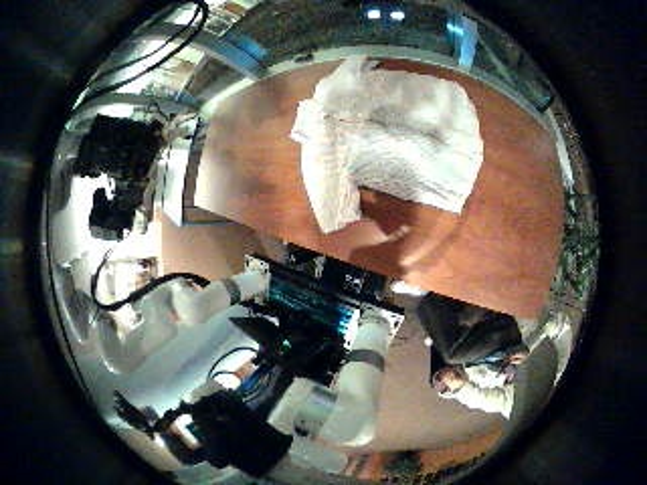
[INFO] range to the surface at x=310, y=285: 48.3 centimeters.
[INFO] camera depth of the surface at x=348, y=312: 43.1 centimeters.
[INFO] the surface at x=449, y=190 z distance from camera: 24.4 centimeters.
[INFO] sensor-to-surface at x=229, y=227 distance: 165.2 centimeters.
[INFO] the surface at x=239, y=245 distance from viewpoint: 160.2 centimeters.
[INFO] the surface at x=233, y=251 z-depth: 166.2 centimeters.
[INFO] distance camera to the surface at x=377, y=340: 31.5 centimeters.
